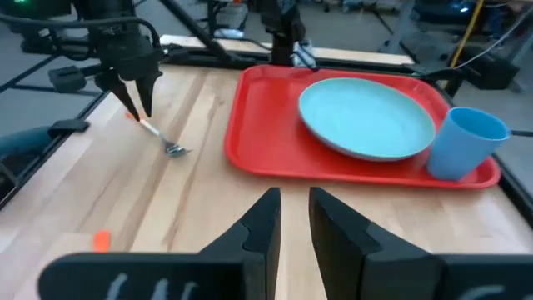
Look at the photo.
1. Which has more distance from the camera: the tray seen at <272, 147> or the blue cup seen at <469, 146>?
Farther: the tray
